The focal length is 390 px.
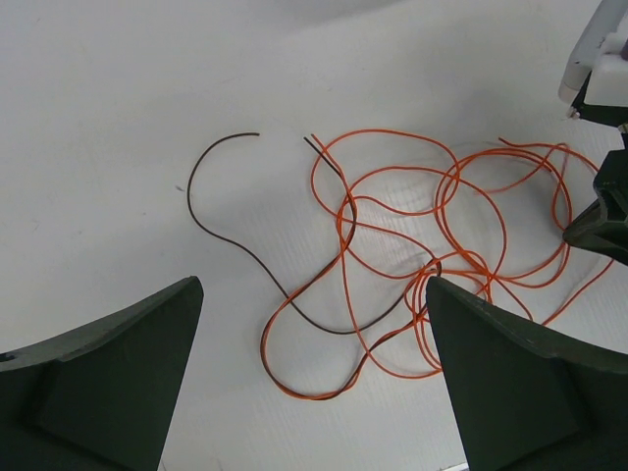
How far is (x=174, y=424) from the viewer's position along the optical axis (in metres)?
0.29

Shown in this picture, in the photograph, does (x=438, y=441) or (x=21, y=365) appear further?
(x=438, y=441)

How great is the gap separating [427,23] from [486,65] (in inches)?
2.14

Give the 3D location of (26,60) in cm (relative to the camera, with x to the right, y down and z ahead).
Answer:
(-21.9, -13.6, 28.7)

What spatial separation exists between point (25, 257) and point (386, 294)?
0.28 meters

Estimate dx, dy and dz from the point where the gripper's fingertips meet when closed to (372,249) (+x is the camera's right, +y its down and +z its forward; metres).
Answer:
(0.044, -0.011, 0.140)

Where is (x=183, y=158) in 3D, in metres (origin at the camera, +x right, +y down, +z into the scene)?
(-0.100, -0.062, 0.288)

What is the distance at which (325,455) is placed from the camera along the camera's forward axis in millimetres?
294

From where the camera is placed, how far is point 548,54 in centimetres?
28.6

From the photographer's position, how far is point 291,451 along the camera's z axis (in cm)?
29.4

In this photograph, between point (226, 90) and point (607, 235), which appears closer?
point (607, 235)

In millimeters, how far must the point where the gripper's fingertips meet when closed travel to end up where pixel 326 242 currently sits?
141

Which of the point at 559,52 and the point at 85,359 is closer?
the point at 85,359

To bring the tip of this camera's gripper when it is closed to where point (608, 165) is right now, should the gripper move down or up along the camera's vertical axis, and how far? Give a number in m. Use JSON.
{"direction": "up", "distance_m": 0.053}

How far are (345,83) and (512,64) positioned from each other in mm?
127

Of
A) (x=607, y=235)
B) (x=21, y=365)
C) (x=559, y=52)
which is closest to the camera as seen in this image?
(x=21, y=365)

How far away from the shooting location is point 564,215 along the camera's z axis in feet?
0.95

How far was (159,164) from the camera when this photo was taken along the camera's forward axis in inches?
11.34

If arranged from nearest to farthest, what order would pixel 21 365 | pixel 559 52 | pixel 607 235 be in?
1. pixel 21 365
2. pixel 607 235
3. pixel 559 52

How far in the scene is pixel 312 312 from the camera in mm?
290

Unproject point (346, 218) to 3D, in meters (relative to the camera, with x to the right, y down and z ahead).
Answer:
(0.023, -0.017, 0.288)

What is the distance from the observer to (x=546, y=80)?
287mm

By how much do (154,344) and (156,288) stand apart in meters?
0.20

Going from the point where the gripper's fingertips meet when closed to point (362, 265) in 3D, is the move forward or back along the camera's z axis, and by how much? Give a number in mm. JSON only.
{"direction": "forward", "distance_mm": 140}

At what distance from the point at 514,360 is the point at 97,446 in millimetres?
91

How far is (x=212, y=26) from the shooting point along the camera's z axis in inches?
11.25

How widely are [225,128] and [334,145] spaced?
0.08 m
